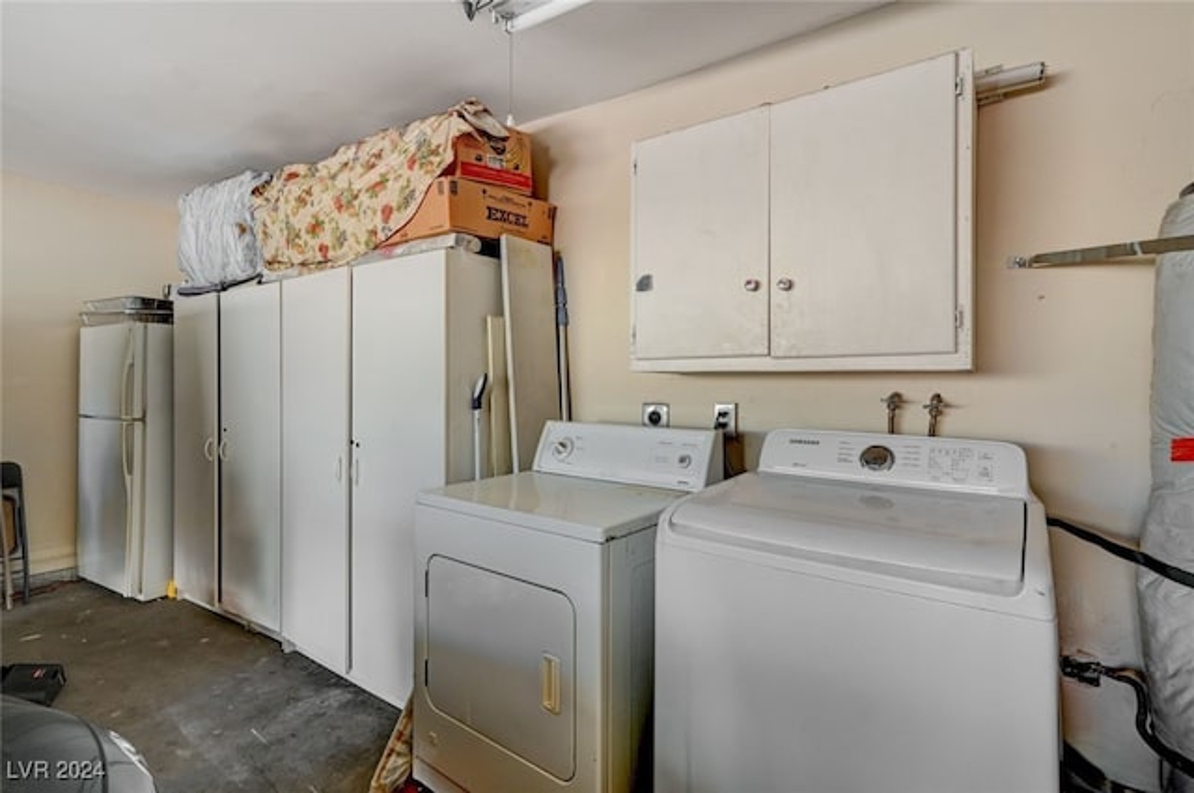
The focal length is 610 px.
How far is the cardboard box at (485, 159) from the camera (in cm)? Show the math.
Opposite edges: (453, 145), (533, 165)
Actual size ≈ 31.1 cm
Size in the image = √((533 - 453)² + (165 - 145)²) = 82 px
Distance = focal length × actual size / size in the image = 610 × 31.1 / 82 = 231.4 cm
